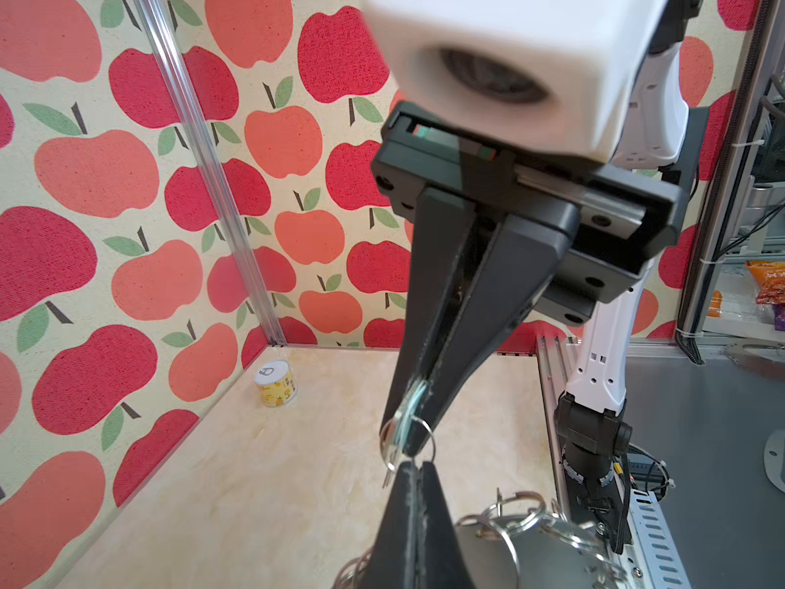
Query: how much to move the arm left or right and up or down so it lines up with the keys @ 411,410
Answer in meters.
Result: 0.000 metres left and 0.009 metres up
Query: Looking down the gripper's axis, how far ahead of the tips is the keys @ 411,410 (meters)?
Result: 0.015 metres
